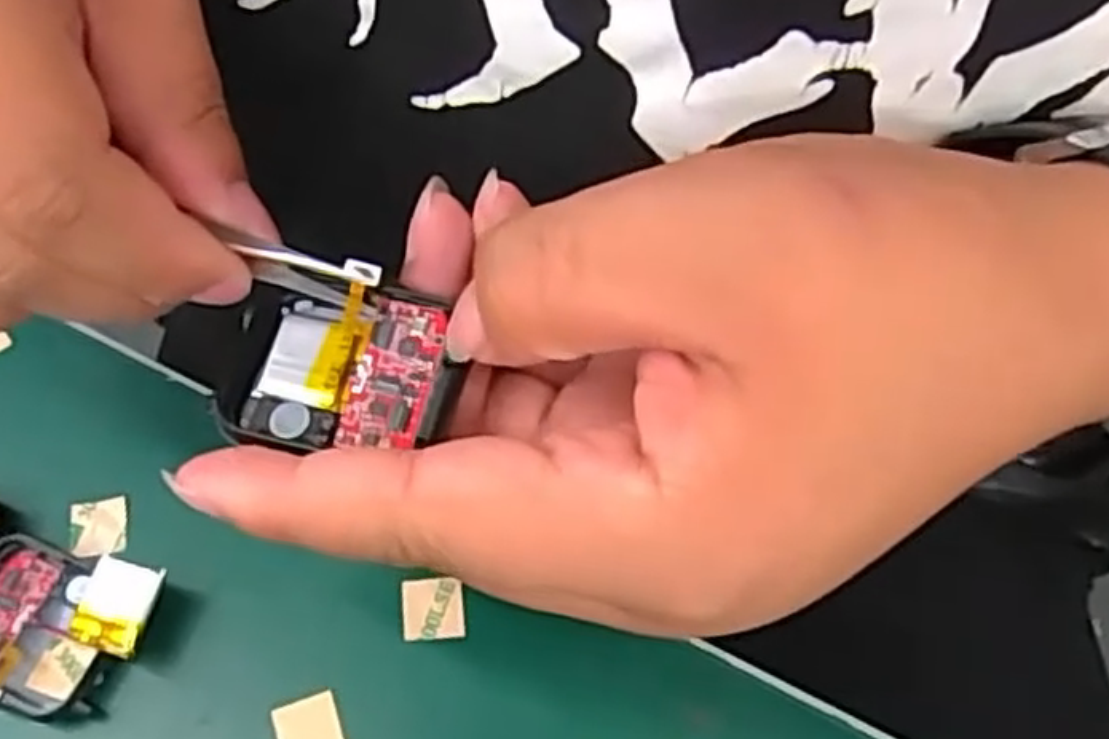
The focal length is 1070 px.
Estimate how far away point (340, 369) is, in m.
0.20
